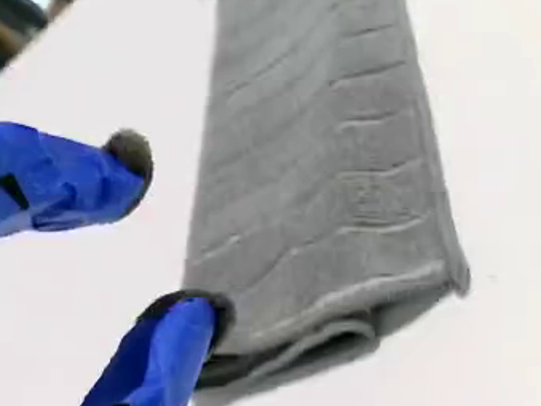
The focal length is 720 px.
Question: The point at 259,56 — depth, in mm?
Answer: Maybe 343 millimeters.

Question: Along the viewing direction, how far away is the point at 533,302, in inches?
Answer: Depth: 7.6 inches.

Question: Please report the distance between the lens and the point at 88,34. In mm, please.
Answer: Maybe 517 millimeters.

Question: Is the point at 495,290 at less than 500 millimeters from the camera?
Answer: Yes

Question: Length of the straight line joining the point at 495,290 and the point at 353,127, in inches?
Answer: Roughly 3.6 inches in a straight line.

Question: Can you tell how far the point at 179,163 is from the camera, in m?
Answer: It's 0.349 meters away.

